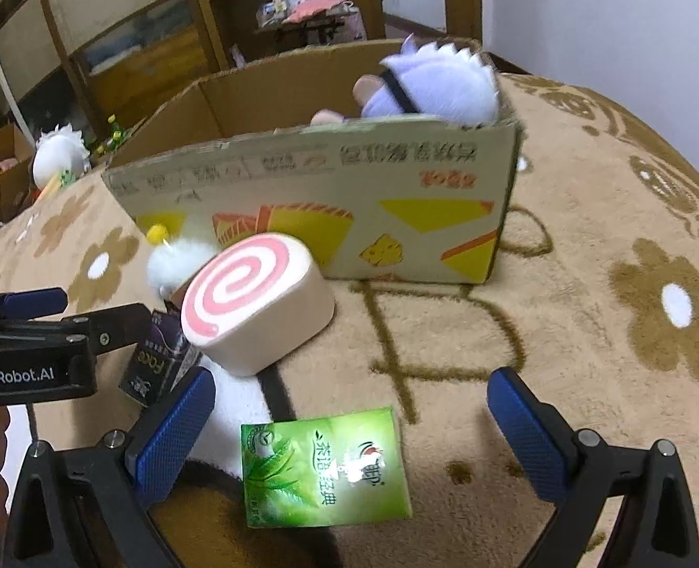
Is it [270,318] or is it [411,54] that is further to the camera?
[270,318]

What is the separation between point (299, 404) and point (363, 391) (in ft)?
0.12

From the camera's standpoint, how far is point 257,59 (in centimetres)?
122.9

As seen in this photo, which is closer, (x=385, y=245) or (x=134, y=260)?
(x=385, y=245)

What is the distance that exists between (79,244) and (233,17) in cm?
136.3

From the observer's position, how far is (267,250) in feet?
0.55

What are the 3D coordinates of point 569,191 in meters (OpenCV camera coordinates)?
(0.187, -0.078, 0.221)

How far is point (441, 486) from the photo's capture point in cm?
13.4

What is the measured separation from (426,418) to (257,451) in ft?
0.28

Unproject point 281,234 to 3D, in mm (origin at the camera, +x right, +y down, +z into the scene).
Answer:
(-39, -28, 182)

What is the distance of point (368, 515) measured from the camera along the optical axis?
10.9 centimetres

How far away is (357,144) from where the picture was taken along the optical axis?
12.3 centimetres

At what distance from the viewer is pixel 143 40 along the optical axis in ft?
3.00

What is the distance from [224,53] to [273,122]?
117.6cm

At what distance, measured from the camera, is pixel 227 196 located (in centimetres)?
16.1

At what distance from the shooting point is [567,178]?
230 millimetres

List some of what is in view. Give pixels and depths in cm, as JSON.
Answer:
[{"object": "swirl roll", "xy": [253, 303], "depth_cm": 15.3}, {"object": "green tissue pack", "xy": [324, 468], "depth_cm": 12.3}, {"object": "doll", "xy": [431, 85], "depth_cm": 11.4}, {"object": "box", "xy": [331, 205], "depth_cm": 15.7}]
